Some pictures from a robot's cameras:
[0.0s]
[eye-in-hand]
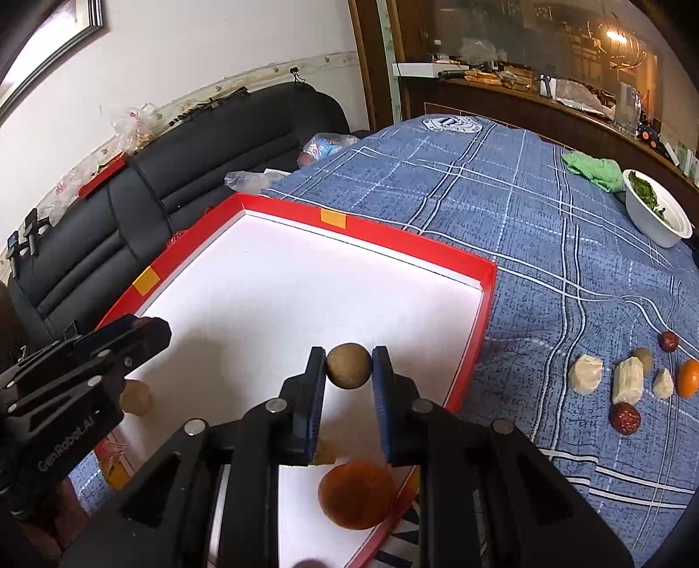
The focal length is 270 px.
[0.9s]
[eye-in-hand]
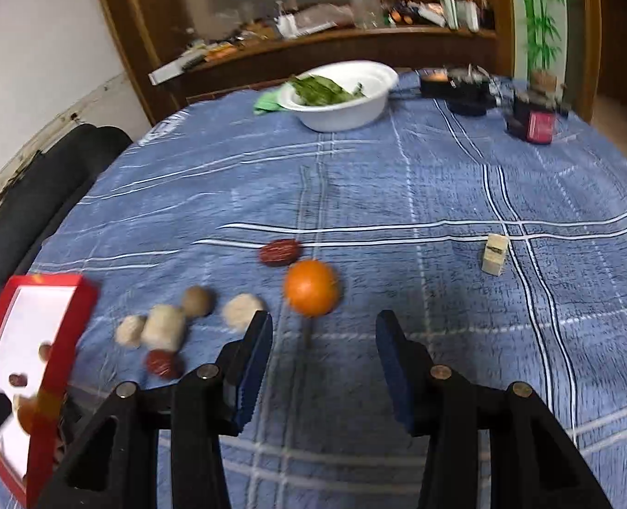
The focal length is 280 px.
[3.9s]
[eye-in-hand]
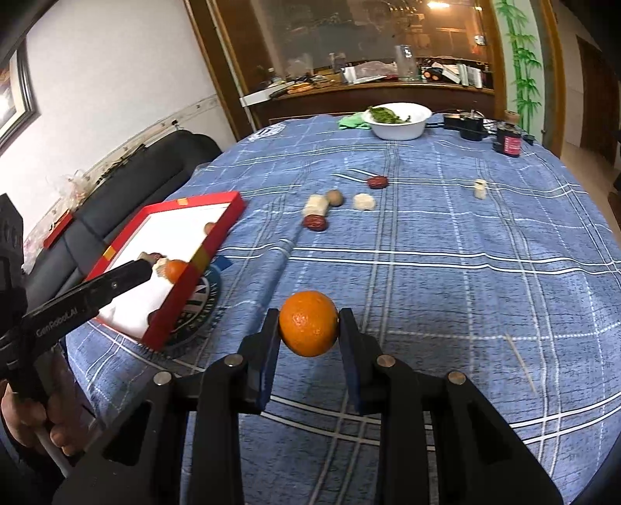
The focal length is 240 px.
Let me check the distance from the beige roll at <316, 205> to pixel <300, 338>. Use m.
about 0.188 metres

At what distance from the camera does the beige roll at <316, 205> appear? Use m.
about 0.262 metres

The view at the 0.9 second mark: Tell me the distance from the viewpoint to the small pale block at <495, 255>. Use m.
about 0.134 metres

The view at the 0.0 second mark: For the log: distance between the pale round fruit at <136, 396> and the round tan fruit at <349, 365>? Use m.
about 0.143 metres

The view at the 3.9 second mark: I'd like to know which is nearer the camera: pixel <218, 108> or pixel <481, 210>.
pixel <481, 210>

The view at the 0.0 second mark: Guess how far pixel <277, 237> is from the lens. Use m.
about 0.230 metres

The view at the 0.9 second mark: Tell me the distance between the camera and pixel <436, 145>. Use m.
about 0.233 metres

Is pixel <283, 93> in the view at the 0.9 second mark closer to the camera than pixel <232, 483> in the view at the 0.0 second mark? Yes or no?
no

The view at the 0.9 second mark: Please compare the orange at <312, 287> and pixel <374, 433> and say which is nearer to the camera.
pixel <374, 433>

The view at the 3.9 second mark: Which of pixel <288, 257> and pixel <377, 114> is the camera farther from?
pixel <377, 114>

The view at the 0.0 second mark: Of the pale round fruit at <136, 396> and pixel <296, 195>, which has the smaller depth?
the pale round fruit at <136, 396>

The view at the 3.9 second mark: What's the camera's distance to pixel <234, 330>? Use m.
about 0.182 metres

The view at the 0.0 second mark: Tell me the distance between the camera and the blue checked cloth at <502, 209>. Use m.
about 0.229 metres

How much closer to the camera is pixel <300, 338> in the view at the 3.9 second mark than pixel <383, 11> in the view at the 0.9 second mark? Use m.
0.384 metres

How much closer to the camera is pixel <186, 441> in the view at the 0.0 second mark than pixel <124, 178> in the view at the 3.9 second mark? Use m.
0.833 metres

